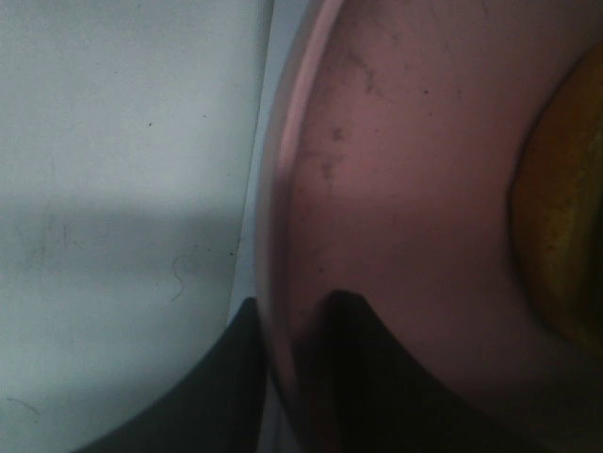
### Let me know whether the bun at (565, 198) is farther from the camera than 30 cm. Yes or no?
No

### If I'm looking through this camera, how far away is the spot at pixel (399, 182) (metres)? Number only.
0.133

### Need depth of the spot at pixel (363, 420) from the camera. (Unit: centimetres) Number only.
8.5

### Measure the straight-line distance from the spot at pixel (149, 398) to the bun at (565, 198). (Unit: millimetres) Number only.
153

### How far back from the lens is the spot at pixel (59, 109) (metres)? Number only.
0.143

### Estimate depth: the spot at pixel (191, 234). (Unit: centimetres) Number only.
16.7

